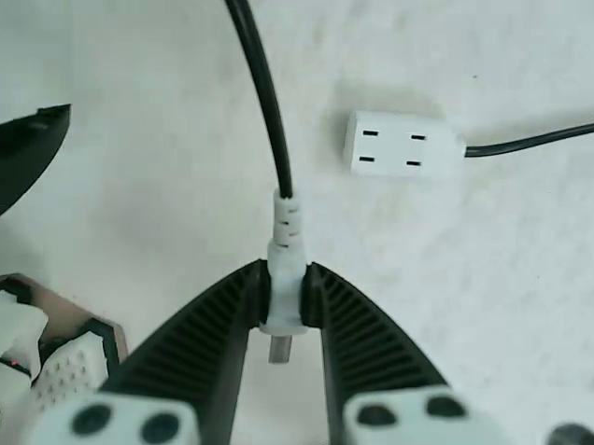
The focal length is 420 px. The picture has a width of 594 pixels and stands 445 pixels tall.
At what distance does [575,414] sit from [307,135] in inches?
9.53

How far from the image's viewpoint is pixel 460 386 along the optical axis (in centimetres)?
25.6

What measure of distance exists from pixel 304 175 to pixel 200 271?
0.262 ft

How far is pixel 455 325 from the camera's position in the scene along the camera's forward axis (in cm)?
24.2

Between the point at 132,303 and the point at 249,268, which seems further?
the point at 132,303

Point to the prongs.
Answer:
(279, 351)

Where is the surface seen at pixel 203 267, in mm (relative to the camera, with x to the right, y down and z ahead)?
(-52, 25, 235)

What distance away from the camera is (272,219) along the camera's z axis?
0.223 m

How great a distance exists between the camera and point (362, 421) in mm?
73

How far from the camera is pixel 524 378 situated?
0.252m

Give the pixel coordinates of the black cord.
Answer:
[260, 92]

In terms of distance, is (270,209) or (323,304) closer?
(323,304)

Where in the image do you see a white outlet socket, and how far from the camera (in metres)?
[405, 145], 0.191 metres

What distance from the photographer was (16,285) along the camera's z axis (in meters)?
0.240

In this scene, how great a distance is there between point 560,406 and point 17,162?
31.4 centimetres

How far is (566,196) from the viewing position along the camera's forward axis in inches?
8.33

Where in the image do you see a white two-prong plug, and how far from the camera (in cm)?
(285, 252), 12.8 cm

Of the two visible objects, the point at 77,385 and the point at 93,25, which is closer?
the point at 93,25

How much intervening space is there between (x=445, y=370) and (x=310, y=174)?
5.75 inches

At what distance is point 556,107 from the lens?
0.196 meters

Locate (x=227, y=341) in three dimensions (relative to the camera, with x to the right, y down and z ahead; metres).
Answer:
(-0.016, 0.028, 0.098)
